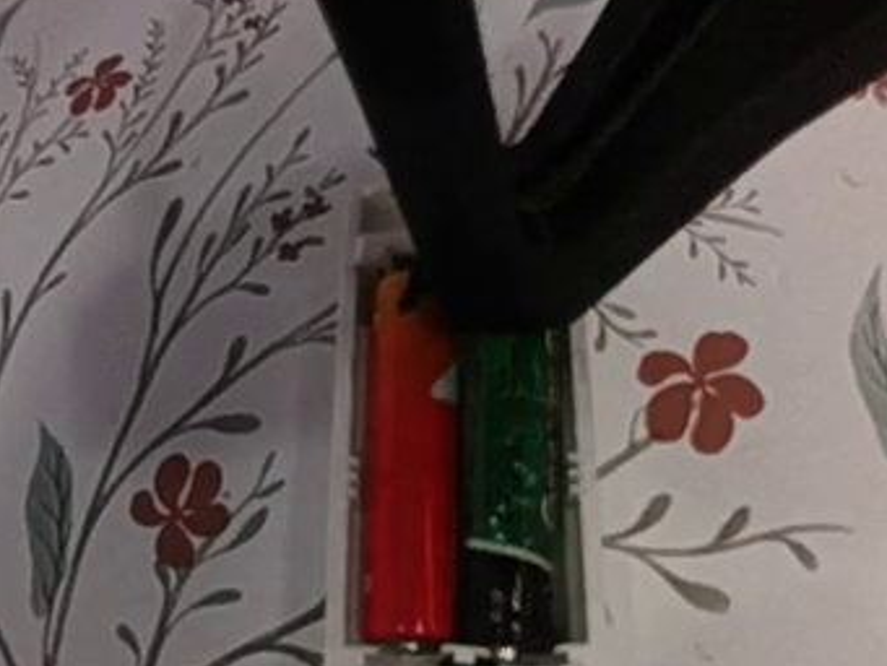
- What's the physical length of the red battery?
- 3.8 cm
